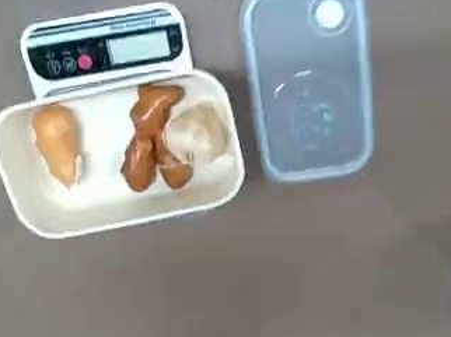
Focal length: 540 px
Q: For grasp planning: is the width of the small dark scale at (104, 45) more than 10 cm? Format: JSON
A: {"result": false}
Q: Tell me whether the translucent grey plate at (307, 84) is left or right of the small dark scale at (104, 45) in the image. Format: JSON
A: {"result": "right"}
